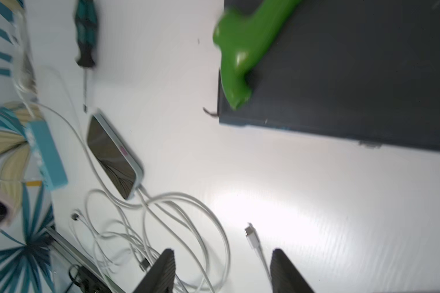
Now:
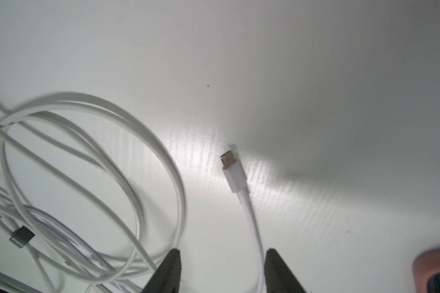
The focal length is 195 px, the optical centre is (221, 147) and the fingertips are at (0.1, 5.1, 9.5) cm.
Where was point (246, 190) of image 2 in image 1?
[260, 249]
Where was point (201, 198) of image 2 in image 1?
[237, 252]
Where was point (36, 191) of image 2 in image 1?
[154, 240]
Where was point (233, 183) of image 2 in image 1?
[251, 243]
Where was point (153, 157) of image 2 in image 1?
[214, 226]
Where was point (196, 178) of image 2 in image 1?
[235, 240]
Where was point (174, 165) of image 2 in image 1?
[224, 232]
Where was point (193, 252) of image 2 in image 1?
[235, 287]
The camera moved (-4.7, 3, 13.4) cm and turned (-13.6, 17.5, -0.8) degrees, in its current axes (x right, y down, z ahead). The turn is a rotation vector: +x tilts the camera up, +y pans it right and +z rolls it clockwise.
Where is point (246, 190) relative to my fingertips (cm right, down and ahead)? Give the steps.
Match in image 1: (260, 249)
Lens distortion: small
Without the rotation = (260, 249) rotated by (13.6, -17.5, 0.8) degrees = (198, 195)
Parallax in x = 198 - 246 = -48 px
Pixels from centre = 198 - 221 = -23 px
Depth = (focal length * move right - pixels from centre * move ahead) / parallax = (195 * (-4.7) - (-23) * 13.4) / (-48) = (-916.5 - (-308.2)) / (-48) = -608.3 / (-48) = 12.7 cm
Right of the camera: about 1.6 cm
Down from the camera: about 2.6 cm
From the fingertips = (right, down, depth) - fingertips = (1.6, 2.6, 12.7) - (0.1, 5.1, 9.5) = (1.5, -2.5, 3.2) cm
If I closed now, would that point be between the fingertips? no
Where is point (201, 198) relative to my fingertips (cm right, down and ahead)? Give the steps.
Match in image 1: (237, 252)
Lens distortion: small
Without the rotation = (237, 252) rotated by (13.6, -17.5, 0.8) degrees = (177, 199)
Parallax in x = 177 - 201 = -24 px
Pixels from centre = 177 - 221 = -44 px
Depth = (focal length * move right - pixels from centre * move ahead) / parallax = (195 * (-4.7) - (-44) * 13.4) / (-24) = (-916.5 - (-589.6)) / (-24) = -326.9 / (-24) = 13.6 cm
Right of the camera: about -1.4 cm
Down from the camera: about 3.3 cm
From the fingertips = (right, down, depth) - fingertips = (-1.4, 3.3, 13.6) - (0.1, 5.1, 9.5) = (-1.5, -1.8, 4.1) cm
If I closed now, would that point be between the fingertips? no
